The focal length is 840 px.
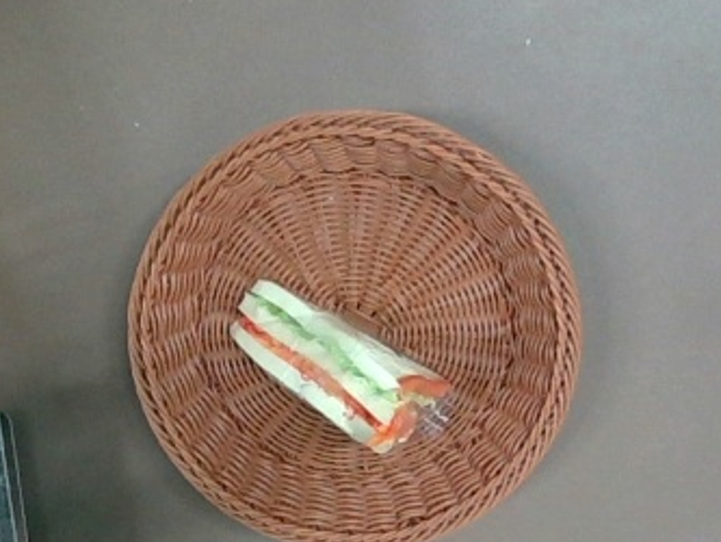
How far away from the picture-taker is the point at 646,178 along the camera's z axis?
57.6 cm

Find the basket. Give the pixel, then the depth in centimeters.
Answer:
[501,233], 55.0 centimeters

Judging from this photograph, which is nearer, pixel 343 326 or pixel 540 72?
pixel 343 326

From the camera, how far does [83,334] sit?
60.3 centimetres

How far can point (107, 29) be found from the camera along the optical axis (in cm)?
57.3

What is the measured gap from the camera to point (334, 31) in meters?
0.569

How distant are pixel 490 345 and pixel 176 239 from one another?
223 millimetres

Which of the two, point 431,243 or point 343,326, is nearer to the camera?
point 343,326

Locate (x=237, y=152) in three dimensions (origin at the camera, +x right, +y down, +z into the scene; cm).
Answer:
(-7.6, -7.2, 52.6)

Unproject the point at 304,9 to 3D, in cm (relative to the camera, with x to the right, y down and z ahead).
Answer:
(-3.7, -16.9, 56.7)

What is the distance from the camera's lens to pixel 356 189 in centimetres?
56.7

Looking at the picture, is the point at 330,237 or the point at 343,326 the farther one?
the point at 330,237

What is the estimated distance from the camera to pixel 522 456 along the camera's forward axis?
0.550m

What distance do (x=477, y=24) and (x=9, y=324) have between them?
0.386 m

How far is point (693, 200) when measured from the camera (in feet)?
1.896

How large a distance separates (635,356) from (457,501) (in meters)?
0.165

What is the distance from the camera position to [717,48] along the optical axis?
1.850 feet

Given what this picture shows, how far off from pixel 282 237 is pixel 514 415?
198 mm
